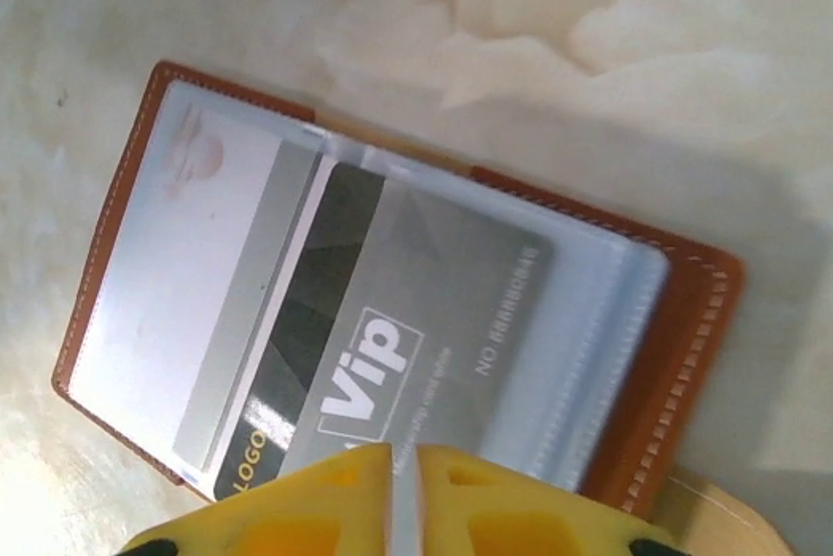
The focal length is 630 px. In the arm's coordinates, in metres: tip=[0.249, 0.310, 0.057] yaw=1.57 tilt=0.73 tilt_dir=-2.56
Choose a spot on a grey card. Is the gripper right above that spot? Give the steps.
Grey card: pixel (402, 344)
Where the gripper would land: (481, 439)
Error right in the picture: about -0.017 m
Error up in the picture: about 0.018 m
Picture right, in the arm's axes = (cos(yaw), sin(yaw)) = (cos(1.57), sin(1.57)) = (0.001, 1.000)
Picture up, in the arm's axes = (-sin(yaw), cos(yaw)) = (-1.000, 0.001)
Move = error right * picture right + error up * picture up = -0.017 * (0.001, 1.000) + 0.018 * (-1.000, 0.001) = (-0.018, -0.017) m
Target = tip + move = (0.249, 0.310) + (-0.018, -0.017) = (0.231, 0.293) m
Length of the move = sqrt((-0.018)^2 + (-0.017)^2) = 0.025 m
Lined up (within 0.02 m)? 0.025 >= 0.02, so no
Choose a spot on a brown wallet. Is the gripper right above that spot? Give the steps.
Brown wallet: pixel (685, 344)
Where the gripper would land: (481, 439)
Error right in the picture: about 0.038 m
Error up in the picture: about 0.018 m
Picture right, in the arm's axes = (cos(yaw), sin(yaw)) = (cos(1.57), sin(1.57)) = (0.001, 1.000)
Picture up, in the arm's axes = (-sin(yaw), cos(yaw)) = (-1.000, 0.001)
Move = error right * picture right + error up * picture up = 0.038 * (0.001, 1.000) + 0.018 * (-1.000, 0.001) = (-0.018, 0.038) m
Target = tip + move = (0.249, 0.310) + (-0.018, 0.038) = (0.231, 0.348) m
Length of the move = sqrt((-0.018)^2 + 0.038^2) = 0.042 m
Lined up (within 0.02 m)? 0.042 >= 0.02, so no
